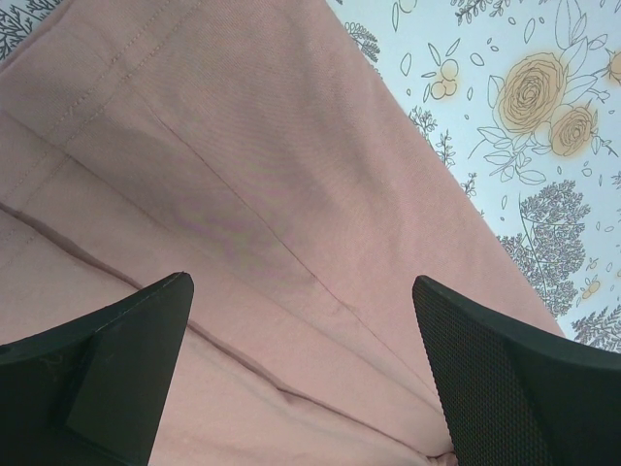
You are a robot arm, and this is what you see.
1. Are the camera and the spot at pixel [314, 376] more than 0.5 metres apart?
no
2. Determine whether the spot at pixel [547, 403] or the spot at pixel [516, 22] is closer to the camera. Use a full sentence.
Between the spot at pixel [547, 403] and the spot at pixel [516, 22], the lens is nearest to the spot at pixel [547, 403].
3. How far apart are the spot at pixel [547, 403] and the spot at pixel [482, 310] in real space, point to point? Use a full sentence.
The distance of the spot at pixel [547, 403] from the spot at pixel [482, 310] is about 0.040 metres.
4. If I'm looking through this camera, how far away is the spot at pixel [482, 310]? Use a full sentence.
Looking through the camera, the spot at pixel [482, 310] is about 0.105 metres away.
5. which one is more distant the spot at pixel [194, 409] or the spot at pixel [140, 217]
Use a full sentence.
Looking at the spot at pixel [194, 409] and the spot at pixel [140, 217], the one further back is the spot at pixel [194, 409].
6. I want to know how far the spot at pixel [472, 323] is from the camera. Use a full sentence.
The scene depth at the spot at pixel [472, 323] is 0.096 metres.
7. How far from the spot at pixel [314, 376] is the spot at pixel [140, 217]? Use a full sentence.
The distance of the spot at pixel [140, 217] from the spot at pixel [314, 376] is about 0.152 metres.
